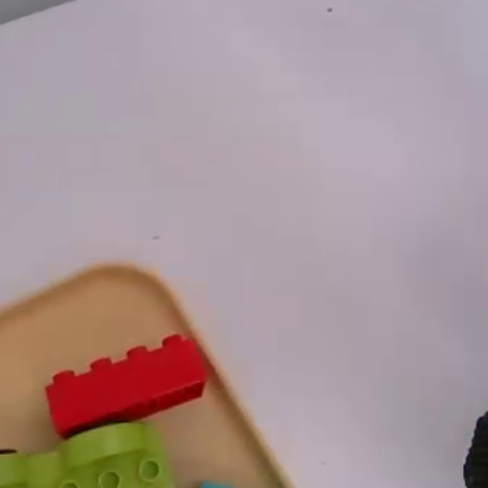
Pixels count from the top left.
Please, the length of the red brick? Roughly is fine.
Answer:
around 66 mm
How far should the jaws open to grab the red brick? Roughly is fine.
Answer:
around 26 mm
